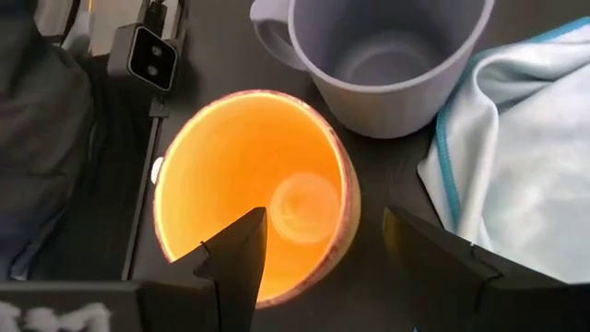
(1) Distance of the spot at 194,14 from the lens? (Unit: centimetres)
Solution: Approx. 28.3 cm
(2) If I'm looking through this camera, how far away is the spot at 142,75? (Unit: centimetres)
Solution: Approx. 24.0 cm
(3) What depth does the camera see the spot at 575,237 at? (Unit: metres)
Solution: Approx. 0.144 m
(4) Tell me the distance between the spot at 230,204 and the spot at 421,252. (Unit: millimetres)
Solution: Approx. 112 mm
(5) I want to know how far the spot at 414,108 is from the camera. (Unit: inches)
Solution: Approx. 5.6 in
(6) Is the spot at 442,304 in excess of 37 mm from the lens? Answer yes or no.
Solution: Yes
